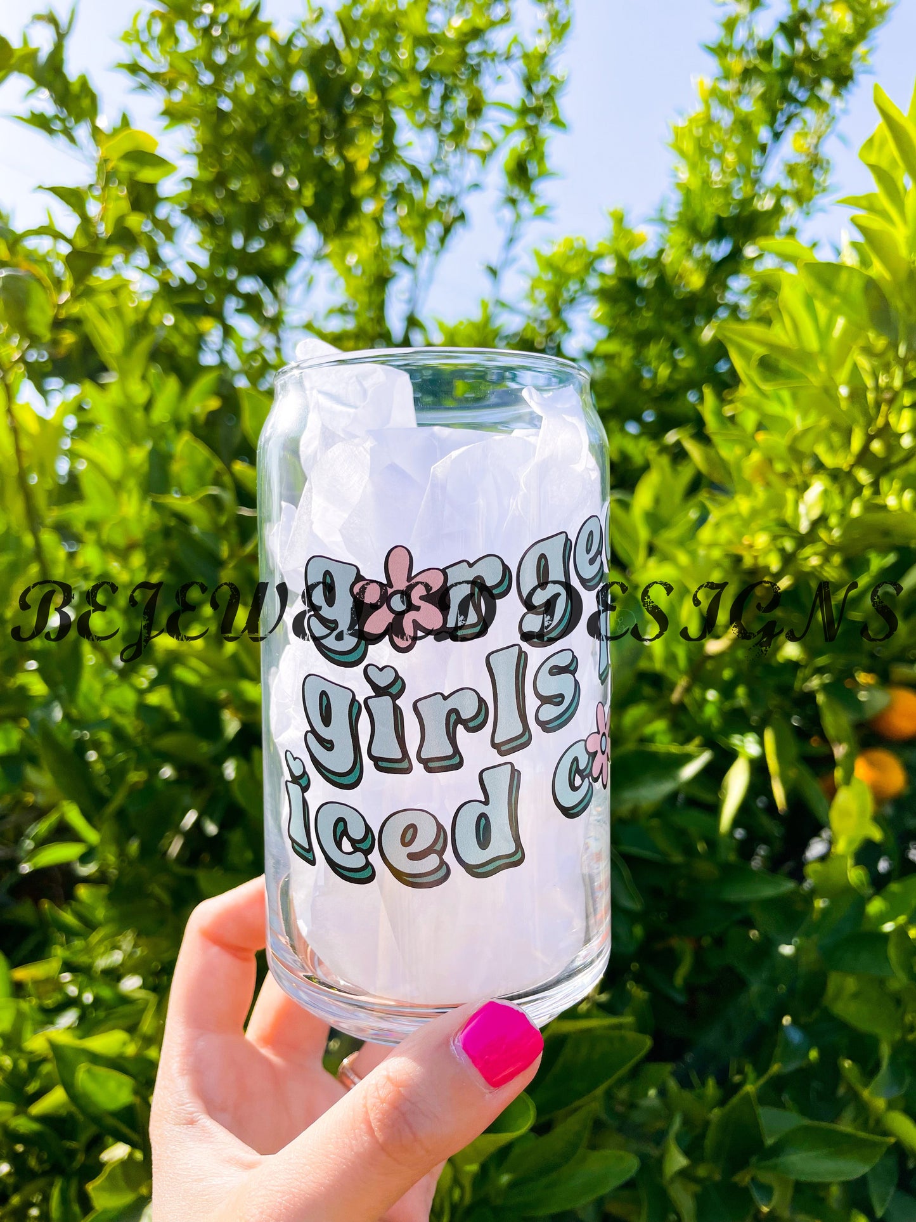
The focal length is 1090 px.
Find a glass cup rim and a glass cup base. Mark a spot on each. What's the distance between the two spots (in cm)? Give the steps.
Glass cup rim: at (438, 357), depth: about 22.5 cm
Glass cup base: at (414, 1014), depth: about 21.5 cm
Gap across the image: about 13.2 cm
Depth gap = 22.5 - 21.5 = 1.0 cm
Total distance = sqrt(gap across the image^2 + depth gap^2) = sqrt(13.2^2 + 1.0^2) = 13.2 cm
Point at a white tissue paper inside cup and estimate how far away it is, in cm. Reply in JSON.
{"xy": [440, 529], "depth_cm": 20.1}
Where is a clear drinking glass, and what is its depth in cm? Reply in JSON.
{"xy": [433, 686], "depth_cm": 20.2}
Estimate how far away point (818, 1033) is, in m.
0.305
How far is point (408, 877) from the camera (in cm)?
20.5
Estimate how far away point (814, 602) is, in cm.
30.9
